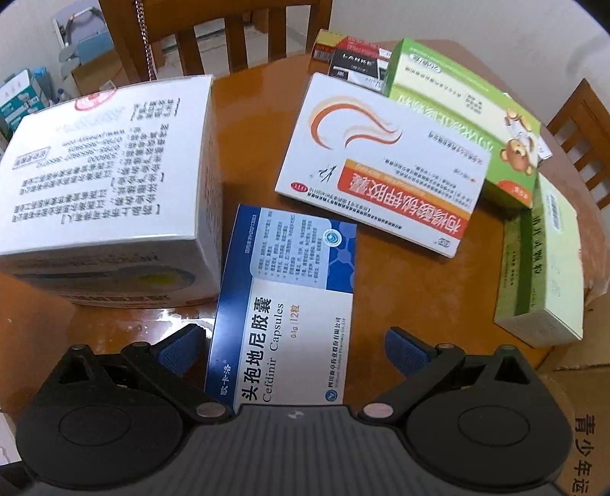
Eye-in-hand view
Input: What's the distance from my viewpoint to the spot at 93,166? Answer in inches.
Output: 2.8 in
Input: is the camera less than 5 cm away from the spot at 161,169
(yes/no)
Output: no
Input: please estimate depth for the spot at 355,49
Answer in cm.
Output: 21.9 cm
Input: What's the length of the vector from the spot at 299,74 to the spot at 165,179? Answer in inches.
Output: 8.7 in
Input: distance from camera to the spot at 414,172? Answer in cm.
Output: 15.3 cm
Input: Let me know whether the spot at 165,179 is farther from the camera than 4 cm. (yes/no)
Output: yes
